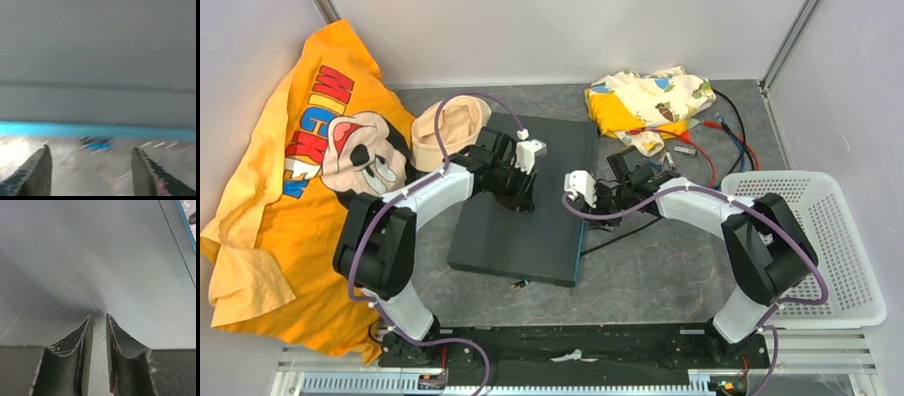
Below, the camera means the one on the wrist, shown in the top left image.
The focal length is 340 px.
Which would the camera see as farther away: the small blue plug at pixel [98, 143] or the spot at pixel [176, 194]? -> small blue plug at pixel [98, 143]
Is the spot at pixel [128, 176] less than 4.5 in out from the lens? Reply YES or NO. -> NO
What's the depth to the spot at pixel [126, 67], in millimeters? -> 139
